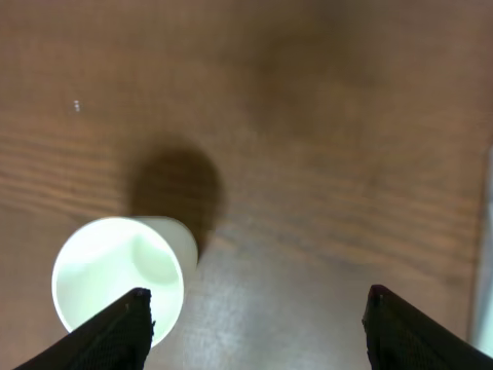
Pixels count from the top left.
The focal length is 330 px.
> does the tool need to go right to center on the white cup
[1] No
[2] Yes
1
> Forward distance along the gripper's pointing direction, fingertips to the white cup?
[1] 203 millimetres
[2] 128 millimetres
2
